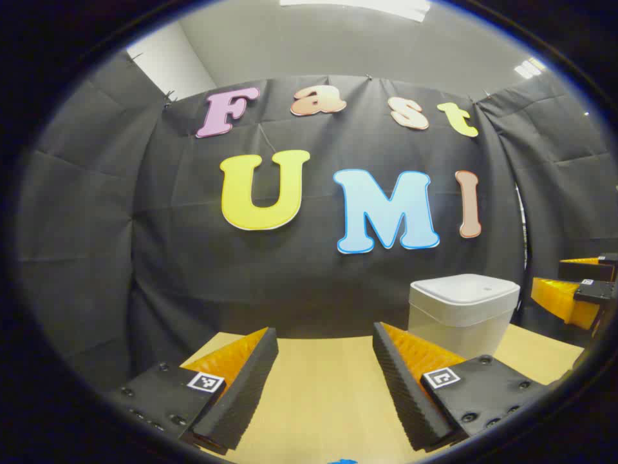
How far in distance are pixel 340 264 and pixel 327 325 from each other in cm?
27.6

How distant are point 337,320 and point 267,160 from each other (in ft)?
2.484

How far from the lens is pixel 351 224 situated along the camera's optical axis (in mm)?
732

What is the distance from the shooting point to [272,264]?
0.733 meters

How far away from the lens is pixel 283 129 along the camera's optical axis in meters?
0.773

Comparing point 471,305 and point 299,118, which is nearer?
point 471,305

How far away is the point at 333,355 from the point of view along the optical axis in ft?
1.913

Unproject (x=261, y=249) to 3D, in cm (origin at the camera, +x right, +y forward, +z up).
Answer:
(-17.4, 73.7, -7.3)

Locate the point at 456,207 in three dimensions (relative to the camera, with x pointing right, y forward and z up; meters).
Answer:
(0.642, 0.731, 0.130)

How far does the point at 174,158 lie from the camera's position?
0.777 meters

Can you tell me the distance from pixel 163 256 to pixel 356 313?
2.834ft

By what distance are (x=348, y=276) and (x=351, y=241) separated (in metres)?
0.145

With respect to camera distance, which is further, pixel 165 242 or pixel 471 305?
pixel 165 242

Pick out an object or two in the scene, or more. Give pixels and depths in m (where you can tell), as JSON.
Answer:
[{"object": "bare wooden worktop", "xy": [322, 399]}, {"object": "bin", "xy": [462, 312], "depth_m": 0.277}]

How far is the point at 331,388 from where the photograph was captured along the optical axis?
0.398 m

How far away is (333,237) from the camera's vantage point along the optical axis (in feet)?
2.410

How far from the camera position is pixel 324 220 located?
740 millimetres
